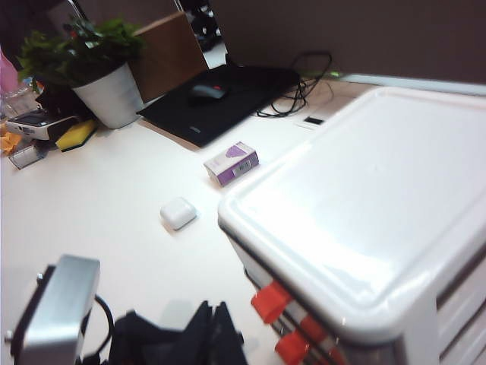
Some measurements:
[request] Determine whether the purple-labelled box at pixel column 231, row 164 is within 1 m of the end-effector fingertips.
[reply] Yes
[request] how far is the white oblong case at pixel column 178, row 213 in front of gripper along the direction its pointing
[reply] 0.323 m
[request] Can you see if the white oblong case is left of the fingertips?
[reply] Yes
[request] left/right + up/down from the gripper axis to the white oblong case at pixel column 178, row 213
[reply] Left by 0.094 m, then down by 0.208 m
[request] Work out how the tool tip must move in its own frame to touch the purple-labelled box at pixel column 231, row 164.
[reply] Left by 0.023 m, then down by 0.169 m, then forward by 0.395 m
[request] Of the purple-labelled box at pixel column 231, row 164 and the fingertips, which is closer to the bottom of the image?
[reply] The fingertips
